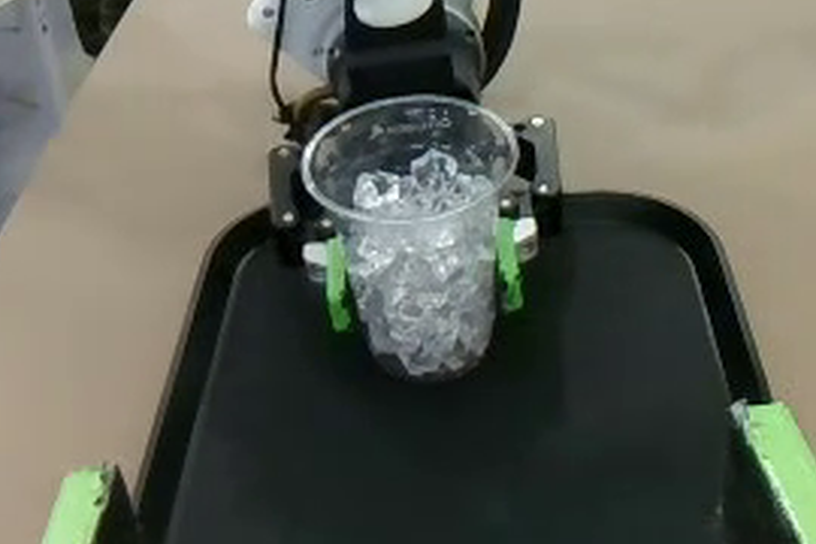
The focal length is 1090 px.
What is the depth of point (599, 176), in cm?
63.0
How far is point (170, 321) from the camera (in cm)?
52.7
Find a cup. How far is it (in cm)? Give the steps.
Position in the image: (406, 173)
Edge pixels: (409, 98), (409, 379)
Span in the image = 379 - 98 = 281 px
Actual span ≈ 12.6 cm
Distance from the camera = focal length * actual span / span in the image = 1090 * 12.6 / 281 = 48.9 cm
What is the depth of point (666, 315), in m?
0.520
